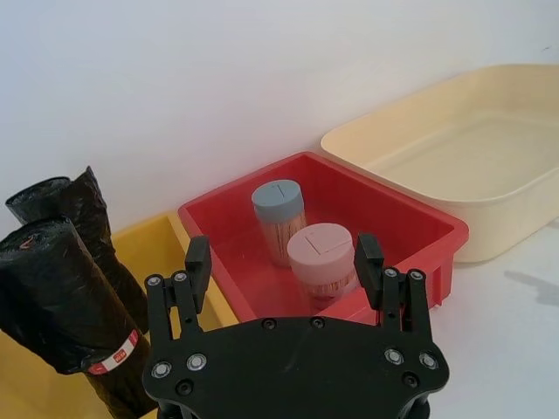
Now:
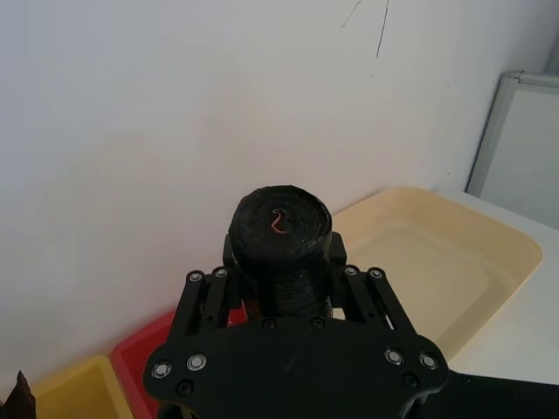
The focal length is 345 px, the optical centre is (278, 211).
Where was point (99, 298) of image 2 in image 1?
[162, 161]
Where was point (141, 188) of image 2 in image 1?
[188, 49]
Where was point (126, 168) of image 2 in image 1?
[172, 27]
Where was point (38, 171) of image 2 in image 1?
[99, 22]
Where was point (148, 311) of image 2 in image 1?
[209, 184]
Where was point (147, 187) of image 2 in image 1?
[193, 48]
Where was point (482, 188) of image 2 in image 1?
out of view
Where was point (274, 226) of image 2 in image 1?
moved
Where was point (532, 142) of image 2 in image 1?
out of view
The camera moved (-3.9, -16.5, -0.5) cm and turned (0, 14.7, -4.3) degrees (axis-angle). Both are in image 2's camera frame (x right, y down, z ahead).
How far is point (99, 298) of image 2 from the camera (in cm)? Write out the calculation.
Match in image 1: (162, 161)
Lens distortion: small
With the camera's turn undone = (162, 161) rotated by (0, -14.7, 4.3) degrees = (57, 141)
Disparity in y = 141 - 298 = -157 px
Pixels from centre = 141 - 211 = -70 px
Depth = (focal length * move down - pixels from centre * move ahead) / disparity = (345 * (-16.5) - (-70) * (-0.5)) / (-157) = (-5692.5 - 35) / (-157) = -5727.5 / (-157) = 36.5 cm
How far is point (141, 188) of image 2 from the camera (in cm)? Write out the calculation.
Match in image 1: (188, 49)
Lens distortion: small
With the camera's turn undone = (188, 49) rotated by (0, -14.7, 4.3) degrees = (99, 22)
Disparity in y = 22 - 188 = -166 px
Pixels from centre = 22 - 211 = -189 px
Depth = (focal length * move down - pixels from centre * move ahead) / disparity = (345 * (-16.5) - (-189) * (-0.5)) / (-166) = (-5692.5 - 94.5) / (-166) = -5787 / (-166) = 34.9 cm
